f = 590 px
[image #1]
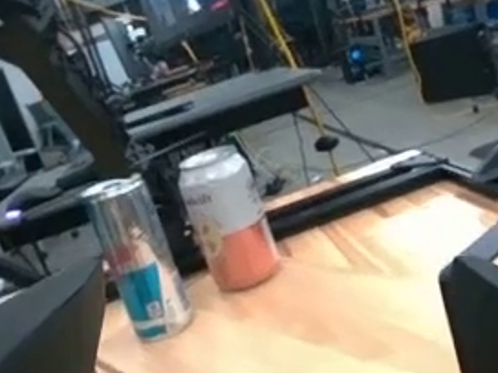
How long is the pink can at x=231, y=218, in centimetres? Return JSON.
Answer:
{"answer_cm": 13.1}
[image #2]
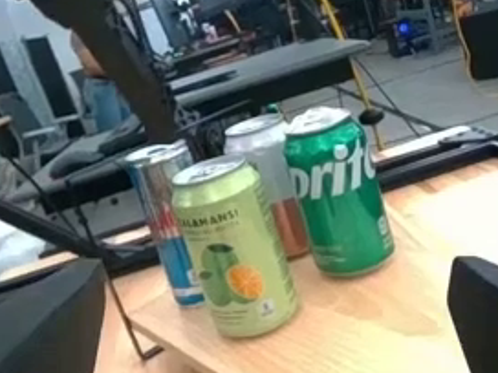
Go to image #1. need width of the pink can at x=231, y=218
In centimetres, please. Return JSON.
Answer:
{"answer_cm": 6.6}
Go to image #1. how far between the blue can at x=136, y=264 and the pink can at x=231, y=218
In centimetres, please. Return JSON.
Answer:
{"answer_cm": 9.5}
